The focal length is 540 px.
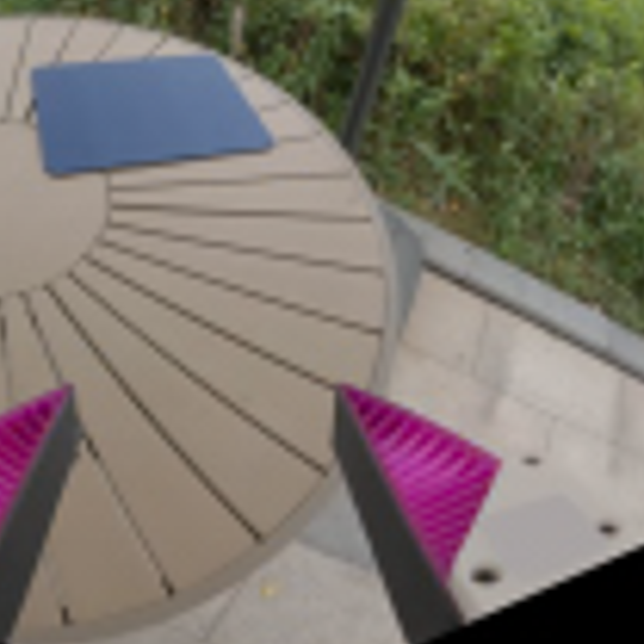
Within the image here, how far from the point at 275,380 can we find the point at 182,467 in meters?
0.101

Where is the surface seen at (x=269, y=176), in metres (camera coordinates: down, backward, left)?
(-0.150, -0.547, 0.053)

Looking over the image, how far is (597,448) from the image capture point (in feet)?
4.663

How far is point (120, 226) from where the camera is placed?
454 mm

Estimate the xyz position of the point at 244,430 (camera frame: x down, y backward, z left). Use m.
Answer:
(0.080, -0.388, 0.053)

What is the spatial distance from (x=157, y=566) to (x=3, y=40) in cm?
66.3

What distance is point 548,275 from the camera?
1.637 meters

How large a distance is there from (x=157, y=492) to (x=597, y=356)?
5.397 feet

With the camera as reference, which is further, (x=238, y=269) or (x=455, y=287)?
(x=455, y=287)

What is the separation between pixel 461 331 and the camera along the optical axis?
153.1 cm

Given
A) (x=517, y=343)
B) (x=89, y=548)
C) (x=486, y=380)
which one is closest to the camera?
(x=89, y=548)

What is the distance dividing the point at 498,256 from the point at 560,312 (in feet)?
0.923

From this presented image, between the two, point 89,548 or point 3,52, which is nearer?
point 89,548

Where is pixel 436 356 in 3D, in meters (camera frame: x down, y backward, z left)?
(0.101, -1.453, -0.312)

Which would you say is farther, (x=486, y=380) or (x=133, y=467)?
(x=486, y=380)

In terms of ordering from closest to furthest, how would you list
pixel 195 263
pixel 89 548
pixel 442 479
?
pixel 442 479 → pixel 89 548 → pixel 195 263

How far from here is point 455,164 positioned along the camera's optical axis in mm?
1561

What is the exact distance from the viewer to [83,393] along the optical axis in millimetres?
362

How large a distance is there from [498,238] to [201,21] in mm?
1269

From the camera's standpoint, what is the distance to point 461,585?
8.2cm

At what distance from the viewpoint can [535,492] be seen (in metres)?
0.105

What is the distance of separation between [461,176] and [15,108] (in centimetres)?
134.3

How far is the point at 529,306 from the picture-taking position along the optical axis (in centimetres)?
161.3
